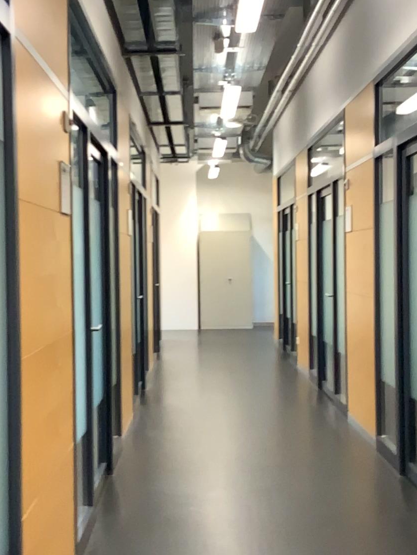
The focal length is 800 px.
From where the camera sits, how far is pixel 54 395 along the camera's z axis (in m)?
3.10

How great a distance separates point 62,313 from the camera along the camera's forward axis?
3272mm

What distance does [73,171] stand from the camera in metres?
3.48

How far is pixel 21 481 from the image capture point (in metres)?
2.53

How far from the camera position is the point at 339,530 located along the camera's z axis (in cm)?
398

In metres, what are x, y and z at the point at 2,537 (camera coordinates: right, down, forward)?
(-0.61, 0.77, 2.33)

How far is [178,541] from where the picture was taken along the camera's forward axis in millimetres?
3821

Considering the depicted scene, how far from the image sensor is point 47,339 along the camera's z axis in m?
3.00

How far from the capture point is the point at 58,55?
3.31m

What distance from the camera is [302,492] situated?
179 inches
